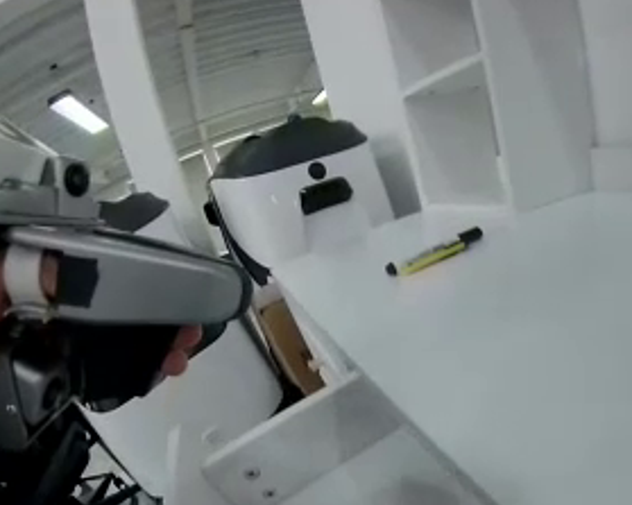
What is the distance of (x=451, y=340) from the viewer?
0.732 feet

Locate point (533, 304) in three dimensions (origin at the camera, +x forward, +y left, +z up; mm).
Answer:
(224, -163, -33)

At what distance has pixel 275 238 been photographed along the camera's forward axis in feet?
3.623

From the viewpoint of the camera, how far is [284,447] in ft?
0.981

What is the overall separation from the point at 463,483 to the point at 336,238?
1028mm

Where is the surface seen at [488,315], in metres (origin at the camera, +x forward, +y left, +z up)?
(0.235, -0.128, -0.044)

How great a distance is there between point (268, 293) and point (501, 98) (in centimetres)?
66.8

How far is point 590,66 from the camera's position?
0.498 m

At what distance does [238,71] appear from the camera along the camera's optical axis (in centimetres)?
464.3

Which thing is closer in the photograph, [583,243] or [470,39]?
[583,243]

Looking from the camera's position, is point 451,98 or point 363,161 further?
point 363,161

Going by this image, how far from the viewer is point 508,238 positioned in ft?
1.305

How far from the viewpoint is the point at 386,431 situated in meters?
0.319

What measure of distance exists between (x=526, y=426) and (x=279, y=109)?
6.706m

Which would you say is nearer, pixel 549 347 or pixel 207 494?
pixel 549 347

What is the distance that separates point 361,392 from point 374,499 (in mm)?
103

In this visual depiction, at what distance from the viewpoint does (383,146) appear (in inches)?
54.80

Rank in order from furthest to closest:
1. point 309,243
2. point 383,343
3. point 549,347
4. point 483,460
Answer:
point 309,243
point 383,343
point 549,347
point 483,460

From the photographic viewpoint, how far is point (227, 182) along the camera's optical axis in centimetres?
114.8

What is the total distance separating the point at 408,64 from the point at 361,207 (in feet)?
1.703

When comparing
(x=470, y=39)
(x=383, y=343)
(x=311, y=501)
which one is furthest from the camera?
(x=470, y=39)

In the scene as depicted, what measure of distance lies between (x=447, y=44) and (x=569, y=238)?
0.603 meters

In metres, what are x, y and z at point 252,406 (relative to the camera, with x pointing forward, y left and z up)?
(1.117, 0.236, -0.490)
